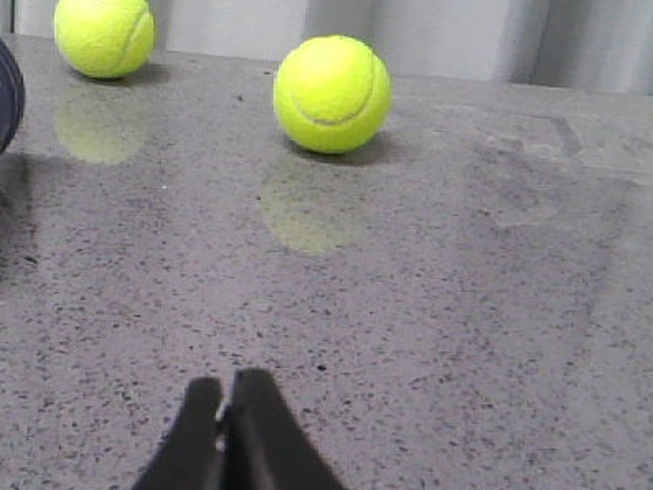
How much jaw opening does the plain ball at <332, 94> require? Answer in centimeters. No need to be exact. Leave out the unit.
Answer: 6
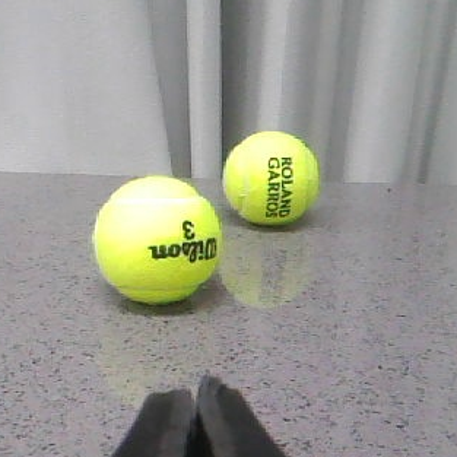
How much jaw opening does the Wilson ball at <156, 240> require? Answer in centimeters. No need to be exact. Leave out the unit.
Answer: 7
